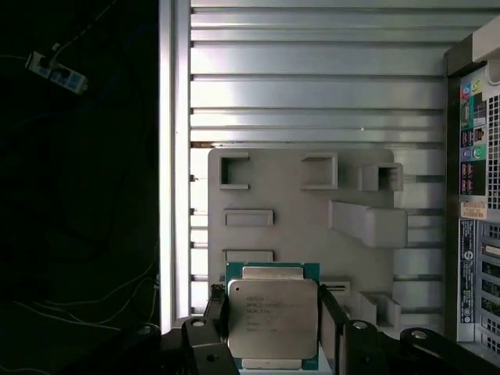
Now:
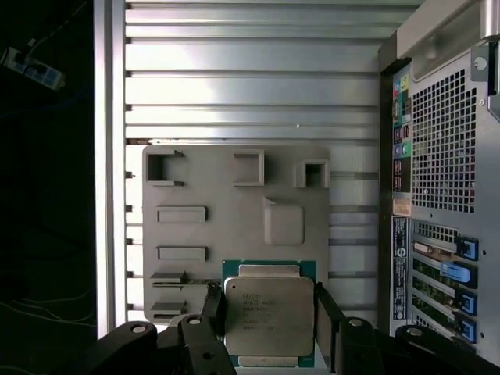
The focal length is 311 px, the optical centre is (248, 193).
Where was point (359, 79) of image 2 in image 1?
[423, 82]
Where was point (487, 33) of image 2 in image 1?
out of view
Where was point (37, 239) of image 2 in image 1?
[59, 242]
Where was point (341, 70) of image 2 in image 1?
[405, 74]
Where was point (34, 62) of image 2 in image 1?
[58, 66]
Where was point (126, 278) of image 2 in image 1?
[190, 281]
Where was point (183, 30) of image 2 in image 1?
[248, 34]
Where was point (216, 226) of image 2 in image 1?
[283, 229]
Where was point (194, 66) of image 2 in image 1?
[257, 69]
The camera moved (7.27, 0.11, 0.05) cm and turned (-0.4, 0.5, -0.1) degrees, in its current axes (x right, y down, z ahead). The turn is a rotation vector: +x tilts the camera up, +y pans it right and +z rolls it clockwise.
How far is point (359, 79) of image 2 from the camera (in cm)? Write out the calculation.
Same point in image 1: (423, 82)
Lens distortion: small
With the camera's turn undone = (423, 82) rotated by (0.4, -0.5, 0.1) degrees = (420, 80)
Disparity in x = 420 - 359 = 61 px
Pixels from centre = 420 - 248 = 172 px
Depth = (focal length × move right - pixels from centre × move ahead) / disparity = (311 × 7.27 - 172 × 0.05) / 61 = (2260.97 - 8.6) / 61 = 2252.37 / 61 = 36.9 cm
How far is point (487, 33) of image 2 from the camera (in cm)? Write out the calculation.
Same point in image 1: out of view, so can't triangulate
Estimated depth ≈ 20.6 cm
